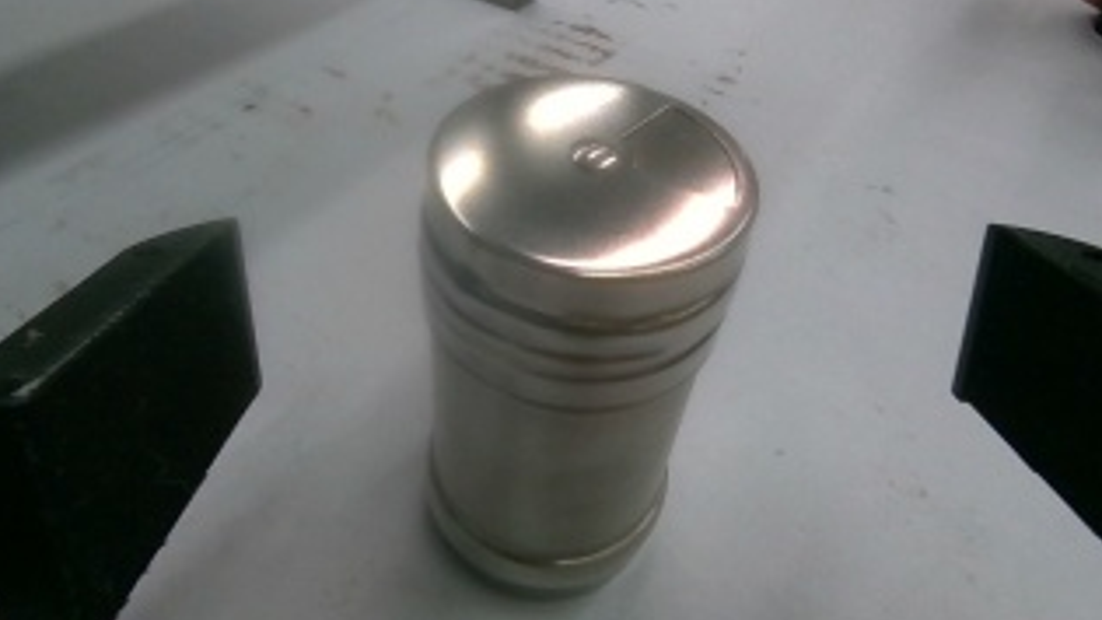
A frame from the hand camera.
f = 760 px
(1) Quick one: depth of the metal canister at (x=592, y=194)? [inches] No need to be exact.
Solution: 3
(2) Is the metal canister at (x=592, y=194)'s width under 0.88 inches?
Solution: No
